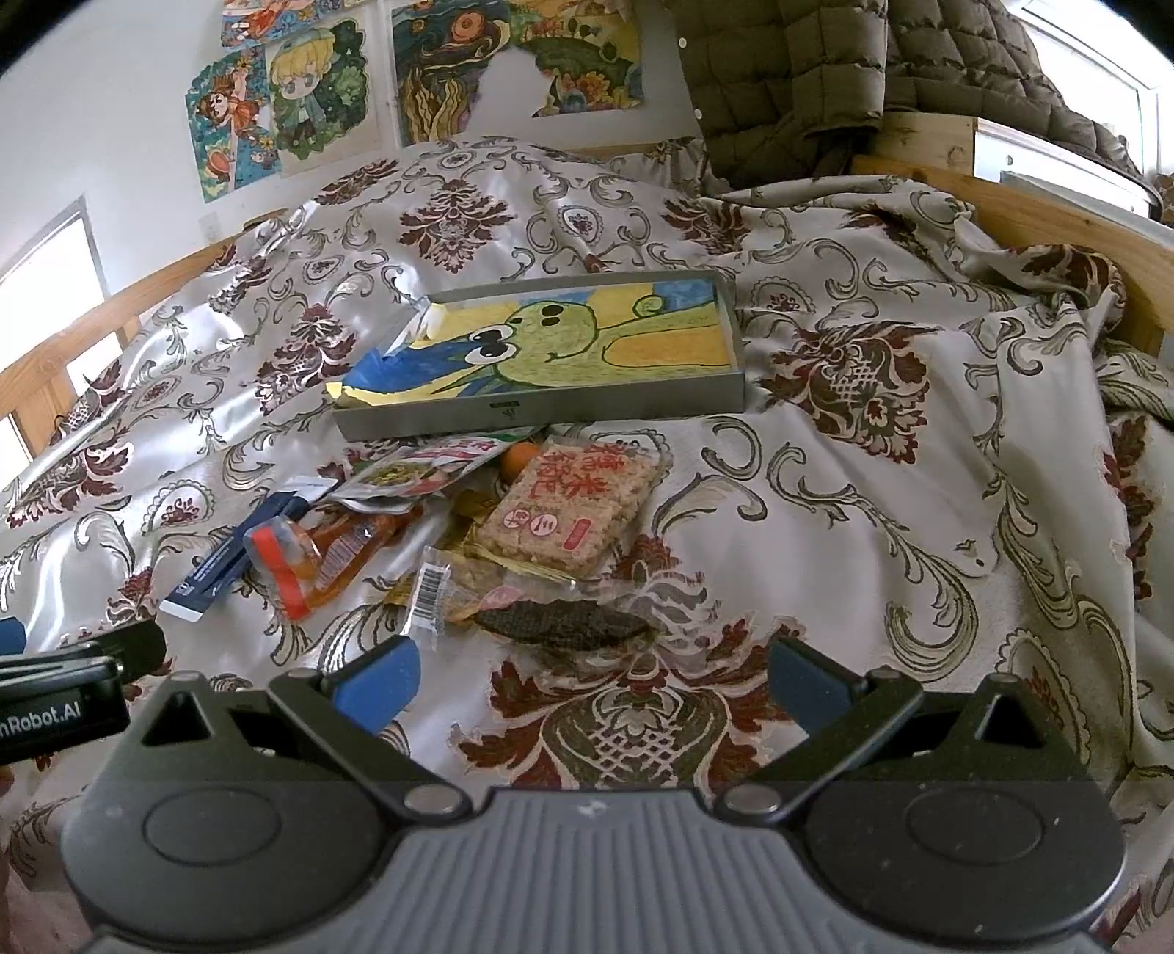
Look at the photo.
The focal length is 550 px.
Question: If this image were projected onto a thin translucent screen, which side of the blue stick packet at pixel (221, 562) would the rice cracker pack at pixel (577, 511) seem to be on, right or left, to someone standing beside the projector?
Answer: Right.

Question: Of the quilted jacket at pixel (808, 81) and the rice cracker pack at pixel (577, 511), is the quilted jacket at pixel (808, 81) the one that isn't nearer the camera?
Answer: Yes.

Question: If a robot misplaced the dark snack at pixel (558, 624) onto the orange-red packet at pixel (323, 558)'s location, which direction in the image fixes it, right or left?
Answer: Right.

Question: In a 1x2 grid whose cells are indexed by decreasing x, which cell contains the blue stick packet at pixel (221, 562), column 1 or column 0?
Answer: Column 1.

Question: If the quilted jacket at pixel (808, 81) and the rice cracker pack at pixel (577, 511) traded places, would the quilted jacket at pixel (808, 81) then be on the right or left of the rice cracker pack at pixel (577, 511) in the photo?
Answer: Left.

